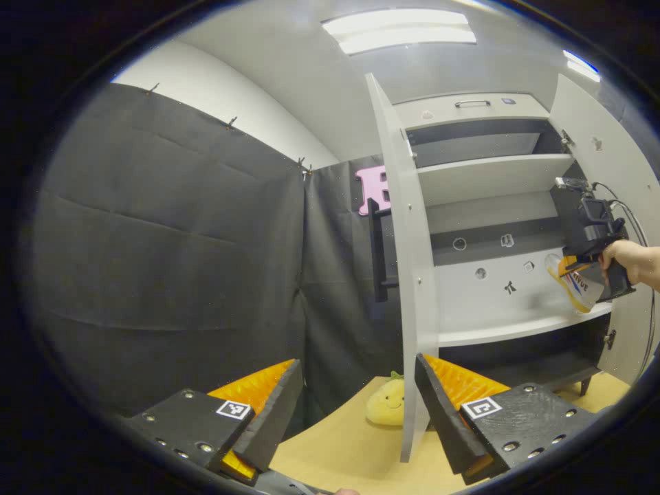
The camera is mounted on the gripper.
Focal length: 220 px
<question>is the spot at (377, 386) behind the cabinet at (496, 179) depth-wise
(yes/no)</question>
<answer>Yes</answer>
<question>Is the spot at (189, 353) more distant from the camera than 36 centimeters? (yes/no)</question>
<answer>Yes</answer>
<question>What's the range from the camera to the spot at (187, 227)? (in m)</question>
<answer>0.731 meters</answer>
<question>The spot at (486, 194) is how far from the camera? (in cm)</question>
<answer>57.4 centimeters</answer>
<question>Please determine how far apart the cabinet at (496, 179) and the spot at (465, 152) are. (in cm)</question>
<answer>18.3 centimeters</answer>
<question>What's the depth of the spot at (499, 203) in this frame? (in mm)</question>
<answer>563 millimeters</answer>
